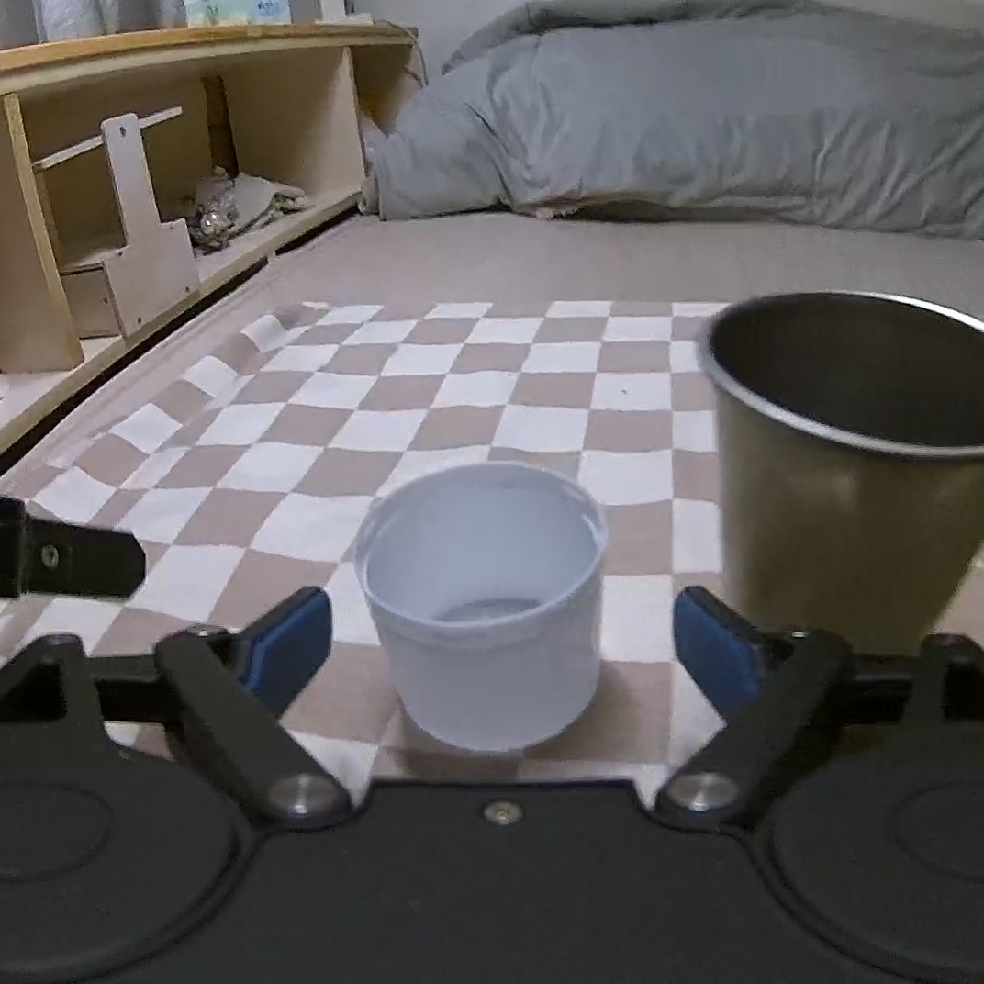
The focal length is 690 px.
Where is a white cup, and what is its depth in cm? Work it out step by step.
Location: (475, 563)
Opposite edges: (455, 467), (543, 740)
Span in pixels = √((543 - 455)² + (740 - 467)²) = 287 px
Real span ≈ 8.3 cm
Depth = focal length × real span / span in pixels = 690 × 8.3 / 287 = 20.0 cm
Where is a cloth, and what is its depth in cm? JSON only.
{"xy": [246, 476], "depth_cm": 30.4}
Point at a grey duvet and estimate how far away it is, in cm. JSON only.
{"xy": [725, 107], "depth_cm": 89.8}
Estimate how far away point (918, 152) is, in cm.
84.3
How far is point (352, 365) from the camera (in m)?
0.399
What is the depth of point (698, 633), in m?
0.118
